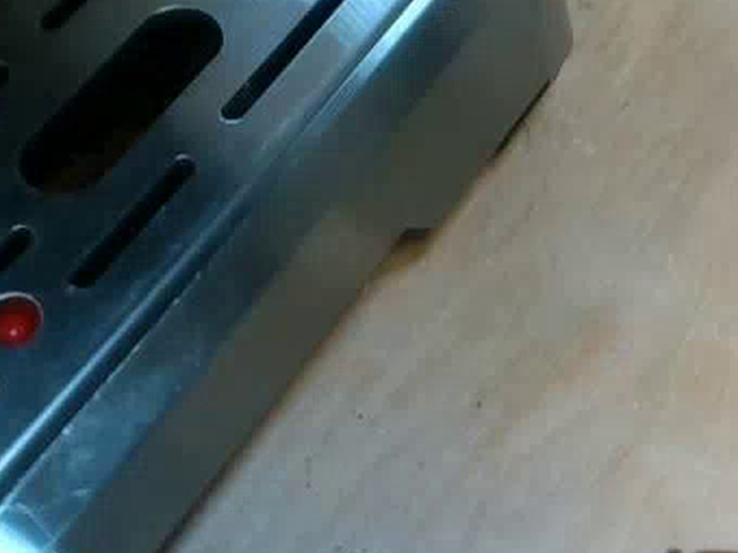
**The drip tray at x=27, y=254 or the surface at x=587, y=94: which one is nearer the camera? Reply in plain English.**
Looks like the drip tray at x=27, y=254.

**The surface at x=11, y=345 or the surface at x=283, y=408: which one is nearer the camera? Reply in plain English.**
Looks like the surface at x=11, y=345.

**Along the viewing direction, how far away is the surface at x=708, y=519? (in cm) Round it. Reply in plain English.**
Maybe 29 cm.

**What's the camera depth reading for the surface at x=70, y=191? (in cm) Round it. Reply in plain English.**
The depth is 28 cm.

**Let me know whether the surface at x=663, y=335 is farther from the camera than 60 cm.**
No

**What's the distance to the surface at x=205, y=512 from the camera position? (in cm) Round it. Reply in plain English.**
Somewhere near 29 cm.

